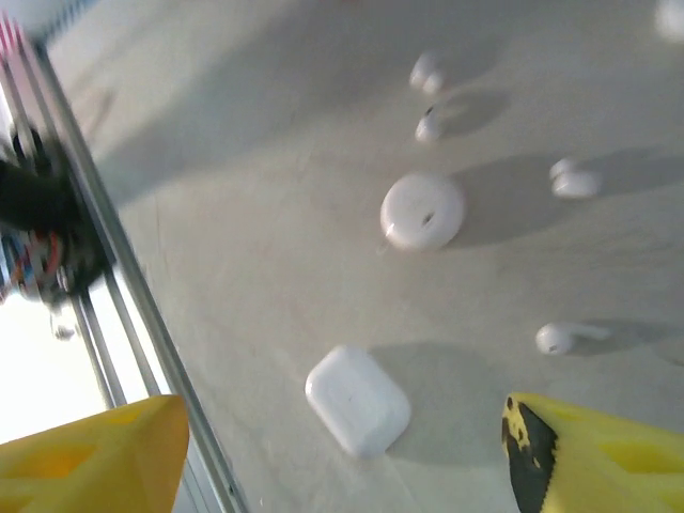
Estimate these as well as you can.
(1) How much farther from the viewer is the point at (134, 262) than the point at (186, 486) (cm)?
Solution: 8.7
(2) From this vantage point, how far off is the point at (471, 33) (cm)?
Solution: 29.2
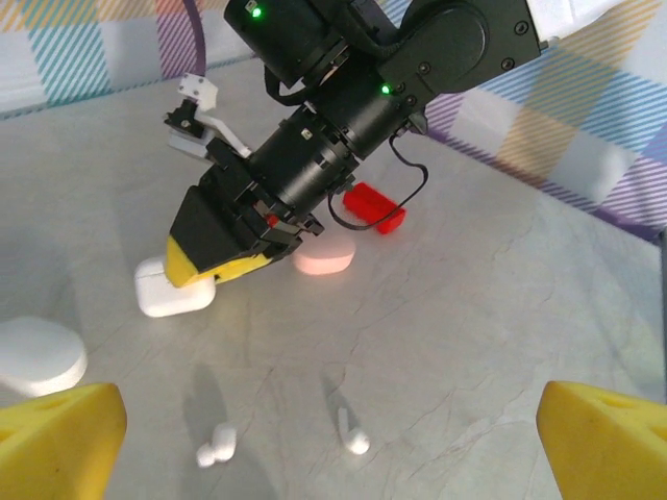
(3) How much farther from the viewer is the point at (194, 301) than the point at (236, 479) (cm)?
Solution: 6.3
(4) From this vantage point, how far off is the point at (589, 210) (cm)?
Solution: 64.3
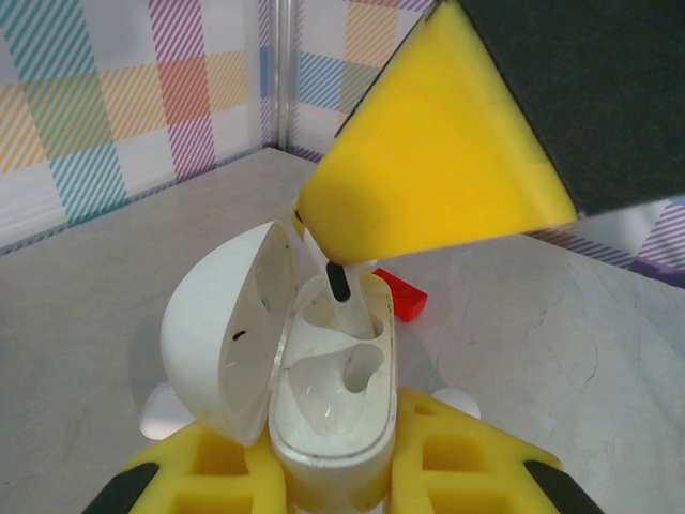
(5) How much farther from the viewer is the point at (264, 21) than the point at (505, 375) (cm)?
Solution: 32.9
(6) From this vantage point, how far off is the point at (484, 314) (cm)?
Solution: 45.5
